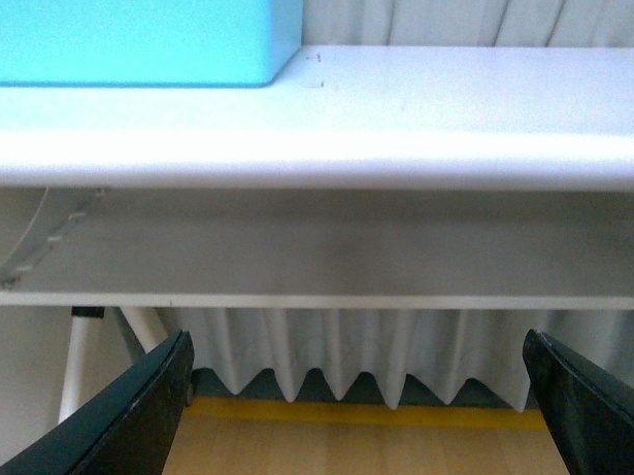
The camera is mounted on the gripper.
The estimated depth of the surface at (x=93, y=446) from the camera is 63 mm.
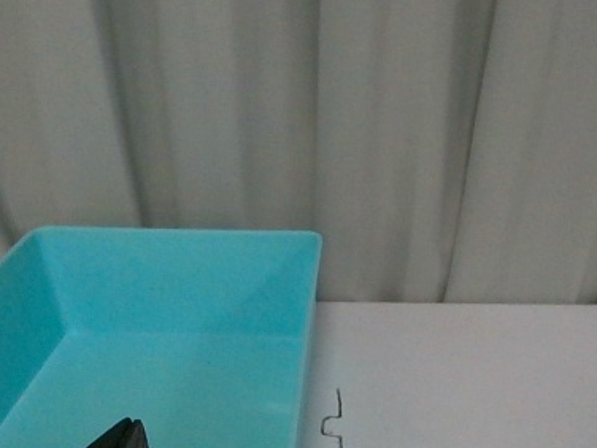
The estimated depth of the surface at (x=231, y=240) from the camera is 517 mm.
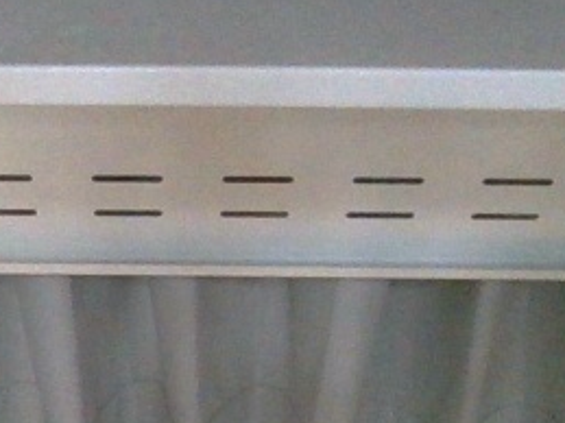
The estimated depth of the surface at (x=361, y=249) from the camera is 652 mm.
